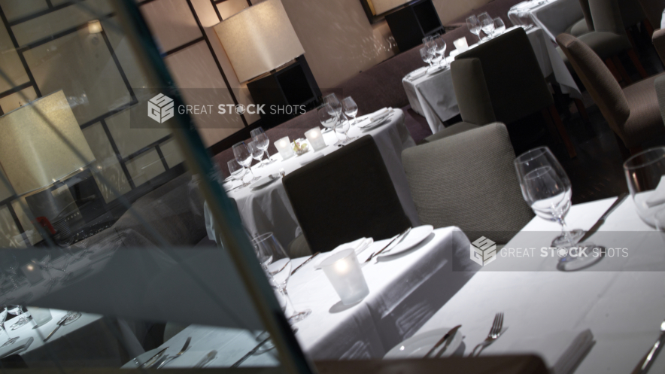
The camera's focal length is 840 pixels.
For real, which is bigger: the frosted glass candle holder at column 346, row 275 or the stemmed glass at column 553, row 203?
The stemmed glass is the bigger object.
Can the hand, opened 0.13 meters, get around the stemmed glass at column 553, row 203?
Yes.
